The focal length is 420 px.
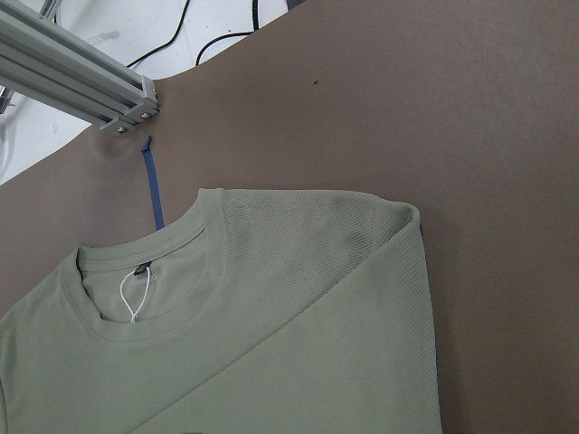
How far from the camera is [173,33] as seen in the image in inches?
23.16

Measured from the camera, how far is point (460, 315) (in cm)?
27.7

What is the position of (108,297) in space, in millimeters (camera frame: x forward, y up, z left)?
(415, -81, 181)

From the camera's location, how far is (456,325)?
10.90 inches

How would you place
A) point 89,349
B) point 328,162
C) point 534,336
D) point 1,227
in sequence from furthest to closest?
point 1,227
point 89,349
point 328,162
point 534,336

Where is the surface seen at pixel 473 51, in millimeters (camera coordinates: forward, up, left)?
(301, 118, -132)

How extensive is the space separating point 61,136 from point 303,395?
1.890 ft

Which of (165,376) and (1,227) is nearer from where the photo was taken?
(165,376)

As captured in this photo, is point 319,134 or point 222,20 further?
point 222,20

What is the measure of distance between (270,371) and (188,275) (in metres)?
0.114

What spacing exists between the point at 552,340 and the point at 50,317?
1.511 ft

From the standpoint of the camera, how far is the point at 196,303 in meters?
0.367

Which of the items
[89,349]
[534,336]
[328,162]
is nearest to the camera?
[534,336]

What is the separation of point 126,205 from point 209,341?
169 mm

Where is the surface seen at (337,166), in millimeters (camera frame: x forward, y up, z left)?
(333, 39, -38)

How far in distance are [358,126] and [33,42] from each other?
24.8 centimetres

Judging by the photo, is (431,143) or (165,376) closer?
(431,143)

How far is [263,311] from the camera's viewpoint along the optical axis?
33.7 cm

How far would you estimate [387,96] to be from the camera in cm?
32.4

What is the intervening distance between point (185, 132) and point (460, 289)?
282 millimetres

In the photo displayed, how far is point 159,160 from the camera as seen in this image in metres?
0.415

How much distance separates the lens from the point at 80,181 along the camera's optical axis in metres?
0.462

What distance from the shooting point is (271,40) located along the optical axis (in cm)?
38.0
